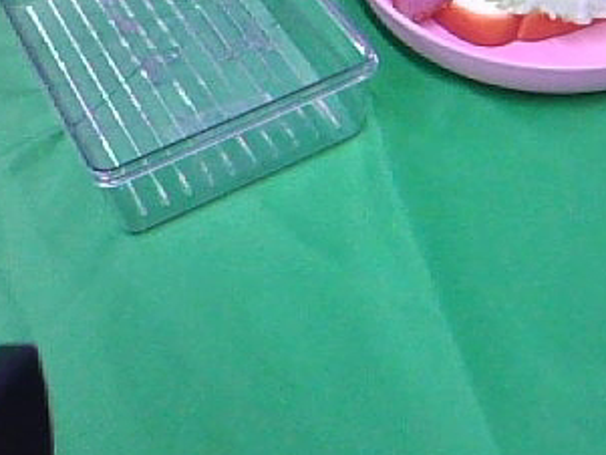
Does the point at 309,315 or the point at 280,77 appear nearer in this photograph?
the point at 309,315

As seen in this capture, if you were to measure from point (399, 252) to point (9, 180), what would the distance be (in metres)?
0.182

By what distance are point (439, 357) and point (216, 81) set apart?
18.5cm

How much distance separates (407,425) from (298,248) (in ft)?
0.303

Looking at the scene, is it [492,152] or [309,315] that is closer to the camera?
[309,315]

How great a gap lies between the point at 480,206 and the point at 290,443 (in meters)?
0.136

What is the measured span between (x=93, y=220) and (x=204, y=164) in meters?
0.059

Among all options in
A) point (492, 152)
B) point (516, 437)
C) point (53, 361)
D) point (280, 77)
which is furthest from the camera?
point (280, 77)

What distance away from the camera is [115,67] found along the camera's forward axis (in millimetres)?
504

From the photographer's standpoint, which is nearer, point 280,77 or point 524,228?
point 524,228

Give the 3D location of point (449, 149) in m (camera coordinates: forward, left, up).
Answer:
(0.461, -0.069, 0.036)

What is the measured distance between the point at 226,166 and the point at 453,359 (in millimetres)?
128

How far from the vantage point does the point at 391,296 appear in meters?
0.416

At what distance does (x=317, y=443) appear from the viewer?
38.1 centimetres

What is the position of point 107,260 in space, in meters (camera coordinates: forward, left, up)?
(0.435, 0.084, -0.014)

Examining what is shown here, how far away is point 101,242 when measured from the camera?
440 mm

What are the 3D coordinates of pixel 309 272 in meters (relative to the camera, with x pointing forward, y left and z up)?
(0.425, -0.003, -0.019)

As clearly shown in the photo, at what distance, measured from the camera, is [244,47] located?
50.8 centimetres

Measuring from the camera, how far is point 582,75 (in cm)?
45.4

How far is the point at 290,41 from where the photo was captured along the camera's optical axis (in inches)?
19.91

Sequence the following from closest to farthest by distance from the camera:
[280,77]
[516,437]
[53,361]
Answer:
[516,437] < [53,361] < [280,77]

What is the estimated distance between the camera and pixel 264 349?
40.5 centimetres

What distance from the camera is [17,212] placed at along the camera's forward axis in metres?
0.453
